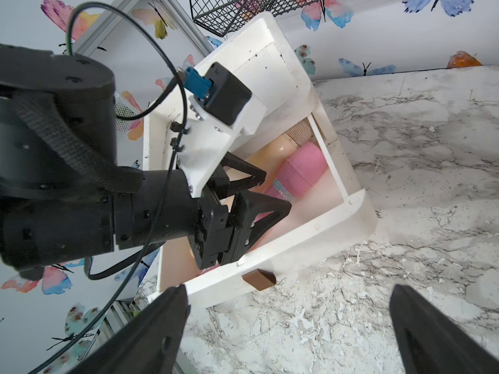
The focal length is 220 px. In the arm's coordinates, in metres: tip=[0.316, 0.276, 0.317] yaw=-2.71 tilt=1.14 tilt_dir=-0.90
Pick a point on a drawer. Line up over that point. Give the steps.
Drawer: pixel (321, 227)
Spot straight below the gripper: (384, 332)
Error right in the picture ≈ -0.007 m
Error up in the picture ≈ 0.065 m
Picture right, in the arm's axes = (cos(yaw), sin(yaw)) = (cos(-2.71), sin(-2.71)) = (-0.908, -0.418)
Picture up, in the arm's axes = (-sin(yaw), cos(yaw)) = (0.418, -0.908)
Move = error right × picture right + error up × picture up = -0.007 × (-0.908, -0.418) + 0.065 × (0.418, -0.908) = (0.034, -0.056) m
Target = tip + move = (0.316, 0.276) + (0.034, -0.056) = (0.350, 0.220) m
Distance to move = √(0.034² + (-0.056)²) = 0.066 m
Lined up before moving (within 0.02 m)? 0.066 ≥ 0.02, so no
